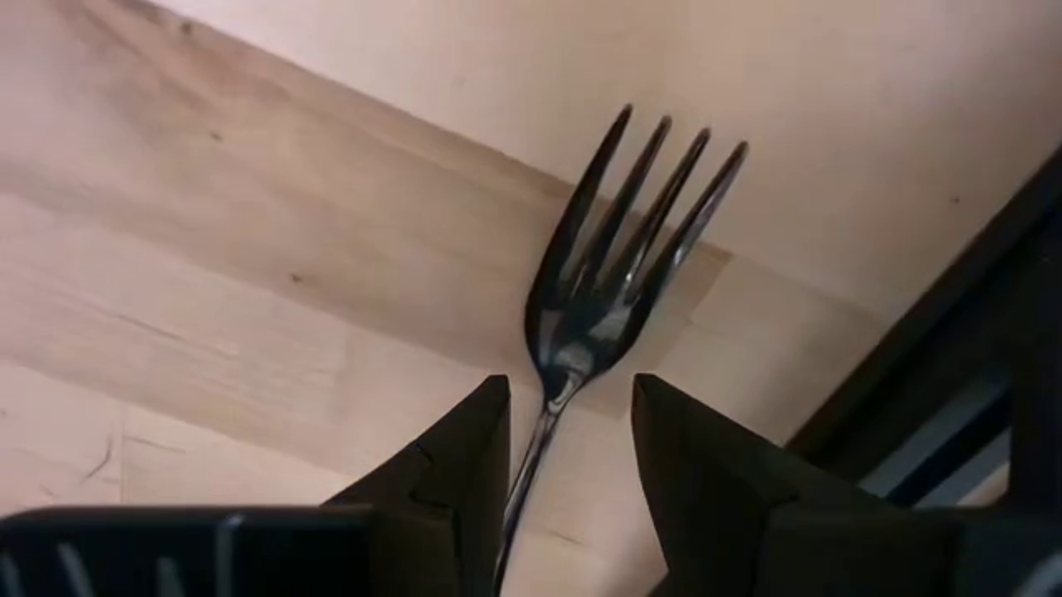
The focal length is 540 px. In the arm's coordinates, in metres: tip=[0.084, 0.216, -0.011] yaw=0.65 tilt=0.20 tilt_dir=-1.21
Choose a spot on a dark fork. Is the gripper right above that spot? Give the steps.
Dark fork: pixel (591, 300)
Where the gripper would land: (578, 393)
Offset right in the picture ≈ 0.001 m
Offset up in the picture ≈ 0.022 m
Picture right, in the arm's axes = (cos(yaw), sin(yaw)) = (cos(0.65), sin(0.65)) = (0.796, 0.605)
Picture up, in the arm's axes = (-sin(yaw), cos(yaw)) = (-0.605, 0.796)
Move = offset right * picture right + offset up * picture up = 0.001 * (0.796, 0.605) + 0.022 * (-0.605, 0.796) = (-0.013, 0.018) m
Target = tip + move = (0.084, 0.216) + (-0.013, 0.018) = (0.071, 0.234) m
Length of the move = sqrt((-0.013)^2 + 0.018^2) = 0.022 m
Lined up (within 0.02 m)? 0.022 >= 0.02, so no
